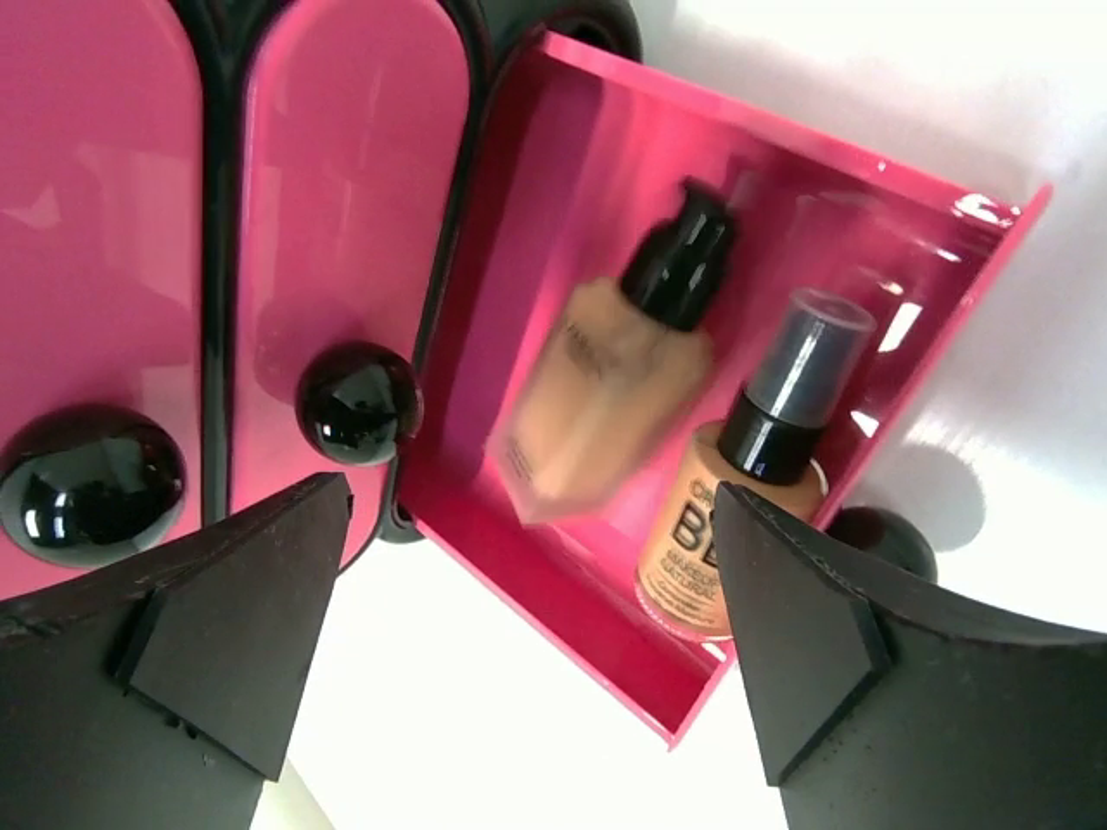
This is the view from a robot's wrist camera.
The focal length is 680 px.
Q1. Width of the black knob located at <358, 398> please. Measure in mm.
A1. About 29 mm.

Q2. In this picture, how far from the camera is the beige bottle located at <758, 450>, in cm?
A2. Estimated at 15.8 cm.

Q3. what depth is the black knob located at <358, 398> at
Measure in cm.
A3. The black knob located at <358, 398> sits about 15.9 cm away.

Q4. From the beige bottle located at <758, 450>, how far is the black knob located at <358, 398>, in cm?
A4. It's about 9.4 cm.

